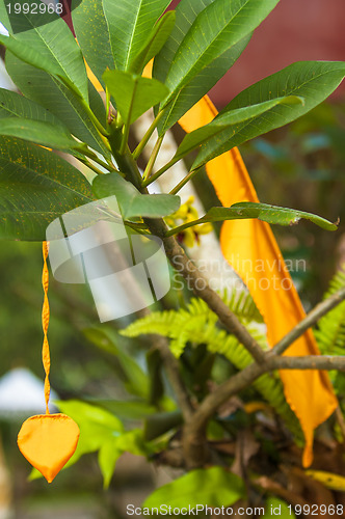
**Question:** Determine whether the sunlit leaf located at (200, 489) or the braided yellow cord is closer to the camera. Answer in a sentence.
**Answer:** The braided yellow cord is nearer.

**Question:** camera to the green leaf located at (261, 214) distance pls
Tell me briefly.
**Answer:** 0.901 m, roughly.

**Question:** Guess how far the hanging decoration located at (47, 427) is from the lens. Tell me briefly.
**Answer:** 0.897 m from the camera.

